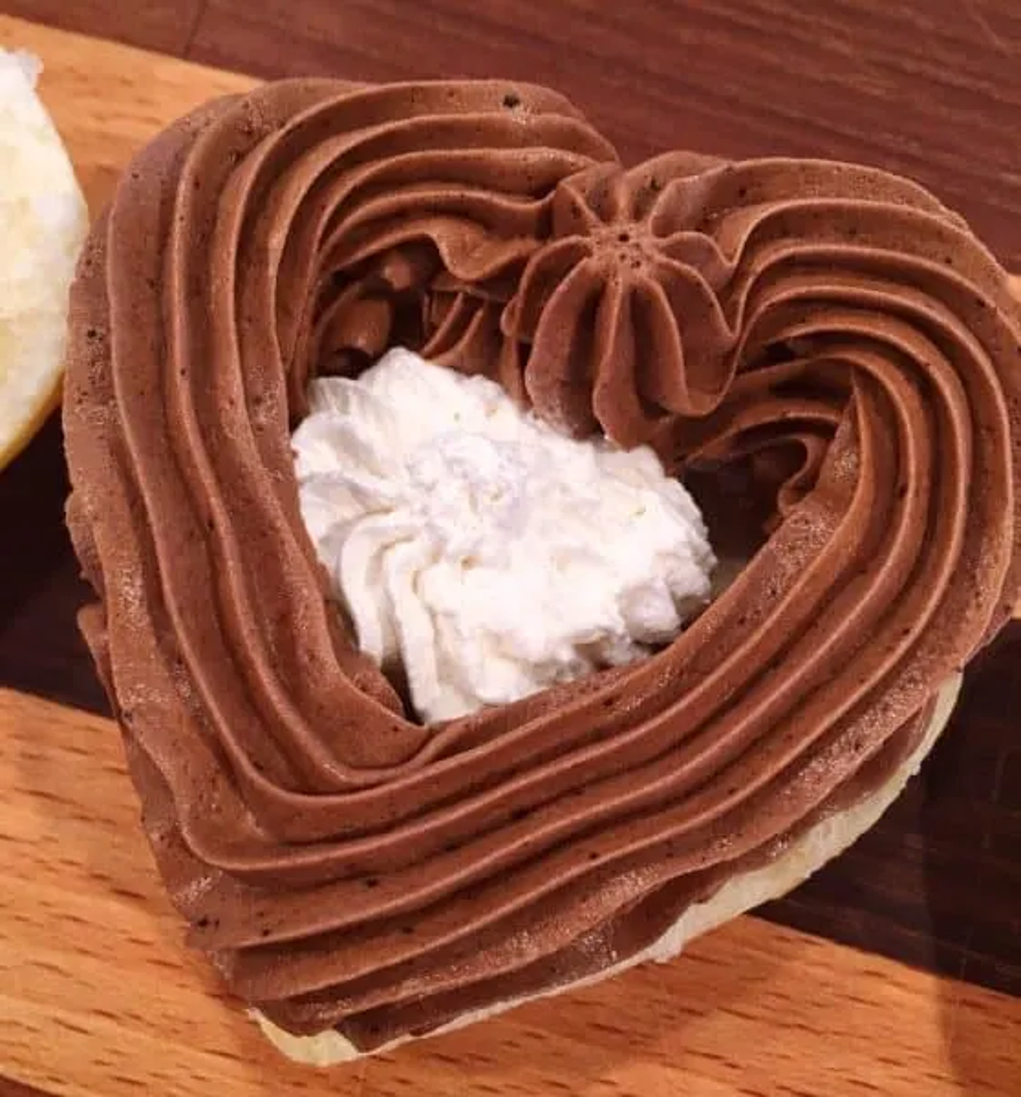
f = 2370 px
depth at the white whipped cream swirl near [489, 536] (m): 0.187
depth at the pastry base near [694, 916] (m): 0.193
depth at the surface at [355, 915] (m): 0.176
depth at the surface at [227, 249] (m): 0.186
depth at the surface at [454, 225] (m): 0.193
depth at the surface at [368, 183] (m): 0.192
